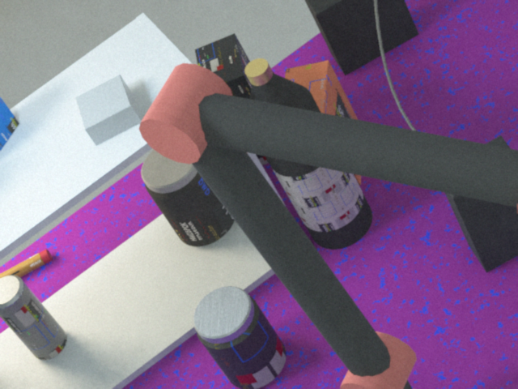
* **farther item, the jar seen at column 239, row 337 vs the spot at pixel column 39, row 255:** spot at pixel column 39, row 255
* **distance from camera to the box seen at column 108, row 110 (m):** 1.80
* **the can seen at column 30, row 319 camera distance (m):** 1.99
* **nearest pick (the spot at pixel column 210, row 181, the spot at pixel column 65, row 224):** spot at pixel column 210, row 181
* **depth reading for the spot at pixel column 11, row 169 (m):** 1.85
* **the spot at pixel column 114, row 226/the spot at pixel column 72, row 178 closer to camera:** spot at pixel column 72, row 178
* **depth reading for the spot at pixel column 61, row 377 (m):** 2.02
